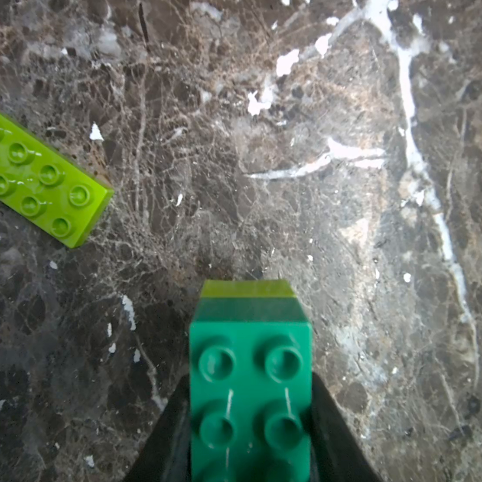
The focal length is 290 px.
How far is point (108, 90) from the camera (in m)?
0.143
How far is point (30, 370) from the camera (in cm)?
15.2
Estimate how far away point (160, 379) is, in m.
0.155
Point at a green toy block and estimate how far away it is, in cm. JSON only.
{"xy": [6, 161], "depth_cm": 13.4}
